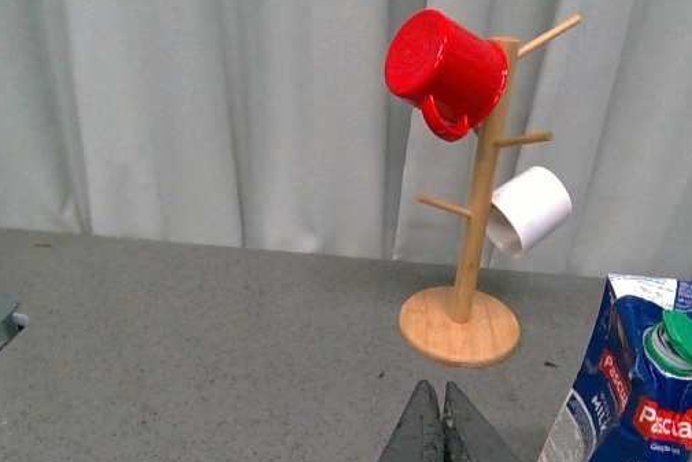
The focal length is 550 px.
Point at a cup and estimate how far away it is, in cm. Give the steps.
Location: (448, 71)
Opposite edges: (402, 26), (489, 111)
Span in pixels = √((489 - 402)² + (111 - 26)²) = 122 px
Actual span ≈ 9.2 cm
Depth = focal length · actual span / span in pixels = 550 · 9.2 / 122 = 41.5 cm
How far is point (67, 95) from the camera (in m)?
0.634
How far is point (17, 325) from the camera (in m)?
0.575
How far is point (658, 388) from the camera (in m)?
0.269
